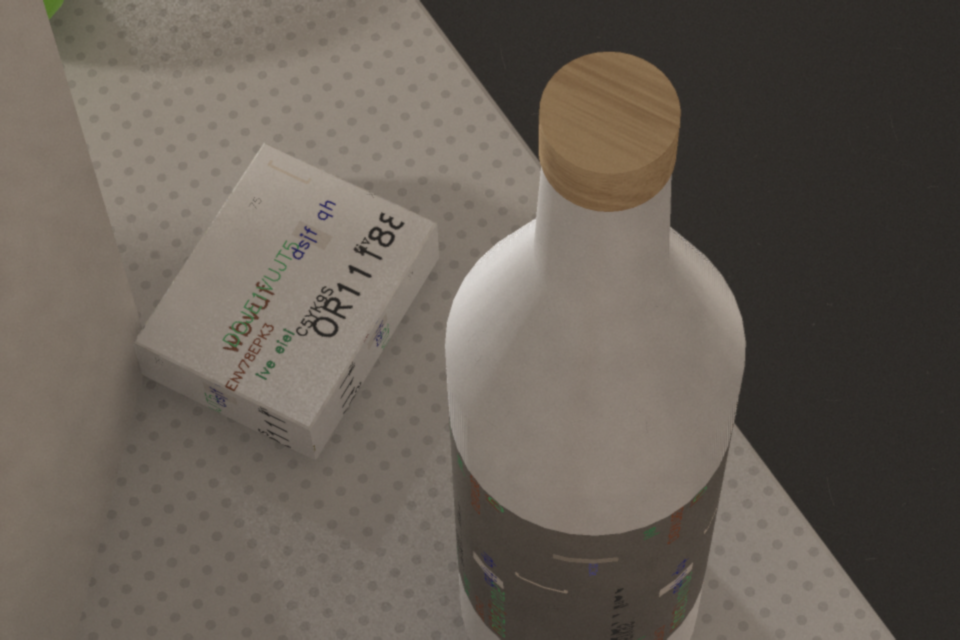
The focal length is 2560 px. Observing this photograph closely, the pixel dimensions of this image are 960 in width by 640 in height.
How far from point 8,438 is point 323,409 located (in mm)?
145

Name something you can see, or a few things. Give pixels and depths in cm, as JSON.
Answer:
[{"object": "bottle", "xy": [592, 383], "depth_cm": 61.0}]

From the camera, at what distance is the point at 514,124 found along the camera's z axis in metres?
1.752

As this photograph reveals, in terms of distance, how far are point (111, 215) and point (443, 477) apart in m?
0.150

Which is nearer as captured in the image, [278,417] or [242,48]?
[278,417]

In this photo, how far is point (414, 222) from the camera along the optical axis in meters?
0.845

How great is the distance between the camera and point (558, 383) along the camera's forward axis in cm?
61.3

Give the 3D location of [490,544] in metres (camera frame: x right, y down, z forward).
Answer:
(0.003, 0.062, 0.702)

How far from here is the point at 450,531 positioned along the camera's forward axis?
82.6 centimetres

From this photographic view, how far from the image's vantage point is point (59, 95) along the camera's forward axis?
69.4 cm

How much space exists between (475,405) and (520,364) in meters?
0.025

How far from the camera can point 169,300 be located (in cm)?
83.4

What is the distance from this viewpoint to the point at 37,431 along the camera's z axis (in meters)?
0.725

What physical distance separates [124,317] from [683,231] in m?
0.938

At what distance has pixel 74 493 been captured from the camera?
2.561ft

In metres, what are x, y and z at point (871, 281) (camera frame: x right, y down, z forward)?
(0.259, -0.025, 1.696)

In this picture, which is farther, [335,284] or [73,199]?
[335,284]

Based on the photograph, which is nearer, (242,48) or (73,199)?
(73,199)
